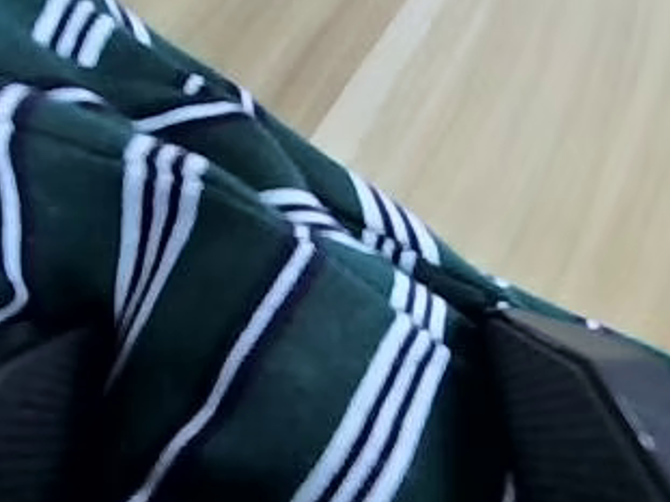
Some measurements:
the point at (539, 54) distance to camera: 19.6 cm
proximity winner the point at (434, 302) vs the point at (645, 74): the point at (434, 302)
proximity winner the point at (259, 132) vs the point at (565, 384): the point at (565, 384)
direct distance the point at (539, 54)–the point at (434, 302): 11.5 cm
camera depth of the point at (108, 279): 9.0 cm
